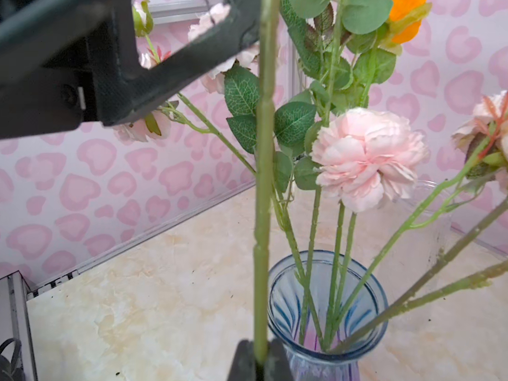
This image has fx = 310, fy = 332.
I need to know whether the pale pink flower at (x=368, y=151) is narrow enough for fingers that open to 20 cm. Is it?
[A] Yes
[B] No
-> A
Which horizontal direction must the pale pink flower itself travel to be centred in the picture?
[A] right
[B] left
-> B
